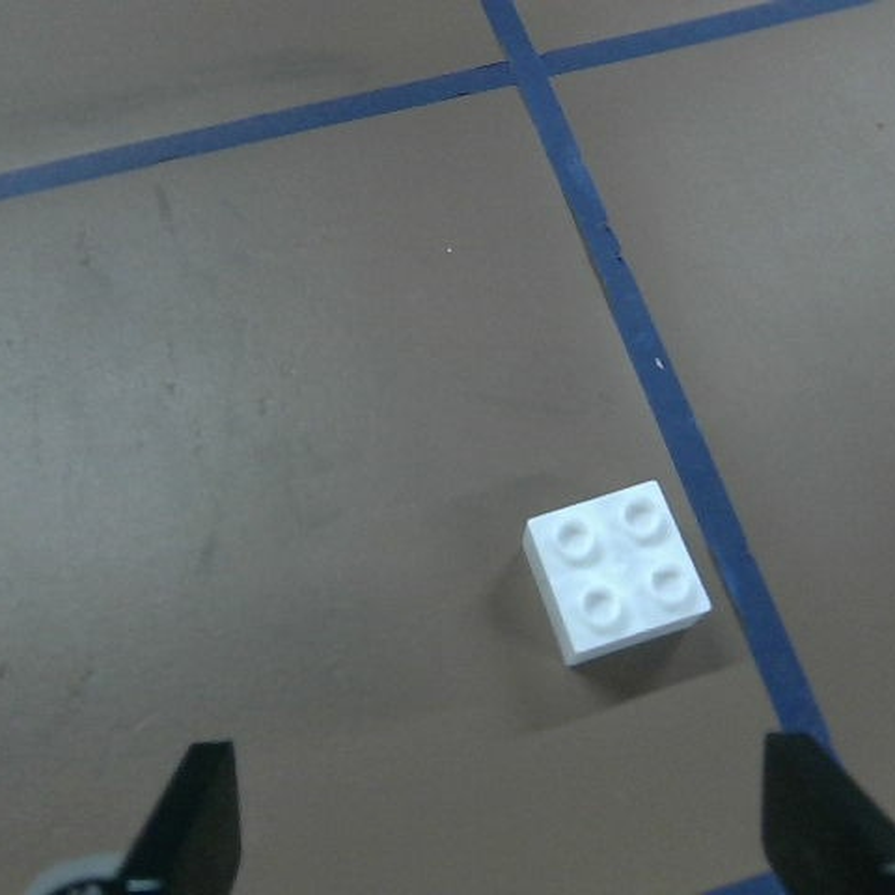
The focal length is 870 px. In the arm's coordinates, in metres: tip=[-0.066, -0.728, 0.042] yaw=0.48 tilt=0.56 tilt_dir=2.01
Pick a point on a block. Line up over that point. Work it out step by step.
Block: pixel (610, 564)
Where the gripper would land: (482, 778)
Offset right in the image ~ 0.028 m
Offset up in the image ~ 0.042 m
Image right, in the arm's axes = (cos(yaw), sin(yaw)) = (cos(0.48), sin(0.48)) = (0.887, 0.462)
Image up, in the arm's axes = (-sin(yaw), cos(yaw)) = (-0.462, 0.887)
Move = offset right * image right + offset up * image up = 0.028 * (0.887, 0.462) + 0.042 * (-0.462, 0.887) = (0.005, 0.050) m
New position = tip + move = (-0.066, -0.728) + (0.005, 0.050) = (-0.061, -0.678) m
Distance to move = sqrt(0.005**2 + 0.050**2) = 0.050 m
Lined up to begin with (within 0.02 m)? 0.050 >= 0.02, so no
